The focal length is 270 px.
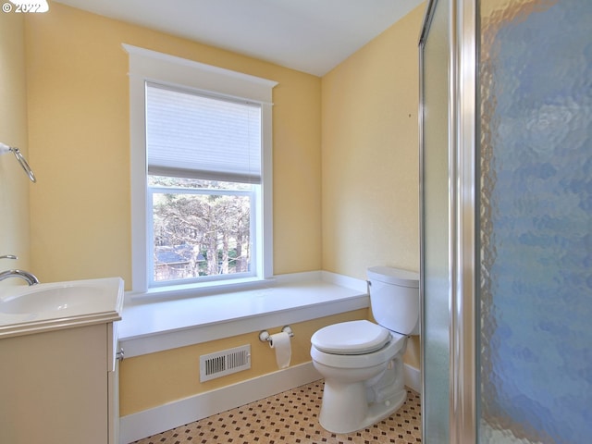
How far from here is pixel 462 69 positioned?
60 cm

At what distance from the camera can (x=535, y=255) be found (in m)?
0.54

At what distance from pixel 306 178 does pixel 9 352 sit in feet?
6.94

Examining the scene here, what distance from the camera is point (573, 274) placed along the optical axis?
1.63 ft

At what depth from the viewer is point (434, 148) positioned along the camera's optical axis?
888 mm

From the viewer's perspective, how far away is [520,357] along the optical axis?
550mm

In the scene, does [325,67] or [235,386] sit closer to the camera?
[235,386]

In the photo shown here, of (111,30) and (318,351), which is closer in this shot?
(318,351)

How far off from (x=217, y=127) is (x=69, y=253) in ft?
4.31

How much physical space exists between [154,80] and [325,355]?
2.08 metres

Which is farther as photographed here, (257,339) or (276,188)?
(276,188)

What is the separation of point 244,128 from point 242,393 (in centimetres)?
191

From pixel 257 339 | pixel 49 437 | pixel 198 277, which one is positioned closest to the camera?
pixel 49 437

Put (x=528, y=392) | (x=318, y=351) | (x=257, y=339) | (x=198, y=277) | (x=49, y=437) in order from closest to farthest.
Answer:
(x=528, y=392)
(x=49, y=437)
(x=318, y=351)
(x=257, y=339)
(x=198, y=277)

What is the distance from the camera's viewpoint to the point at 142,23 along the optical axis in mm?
1827

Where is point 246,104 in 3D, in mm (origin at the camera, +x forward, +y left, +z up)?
(2246, 408, 965)

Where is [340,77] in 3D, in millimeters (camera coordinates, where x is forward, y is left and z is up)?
(2352, -387, 1250)

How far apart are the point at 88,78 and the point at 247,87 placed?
106 centimetres

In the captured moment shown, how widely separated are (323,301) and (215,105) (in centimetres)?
170

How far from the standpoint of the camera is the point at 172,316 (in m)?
1.59

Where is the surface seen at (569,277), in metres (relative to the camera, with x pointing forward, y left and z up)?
(0.50, -0.50, -0.10)

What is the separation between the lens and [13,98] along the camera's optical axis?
1409 millimetres

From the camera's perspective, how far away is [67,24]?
1.67 meters
